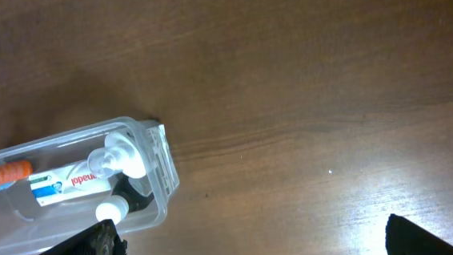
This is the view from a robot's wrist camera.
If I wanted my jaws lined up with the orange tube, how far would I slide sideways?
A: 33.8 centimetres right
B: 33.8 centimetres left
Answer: B
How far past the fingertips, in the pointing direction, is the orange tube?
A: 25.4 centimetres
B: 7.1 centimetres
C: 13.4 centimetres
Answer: A
